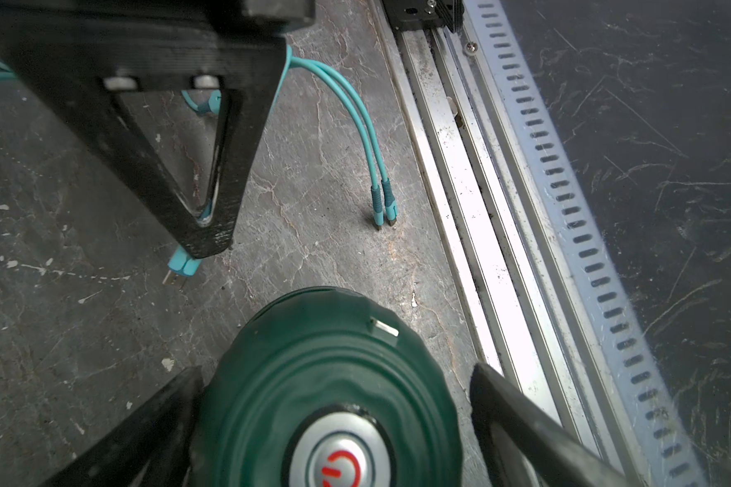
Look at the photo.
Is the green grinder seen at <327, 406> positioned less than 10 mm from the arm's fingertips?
Nope
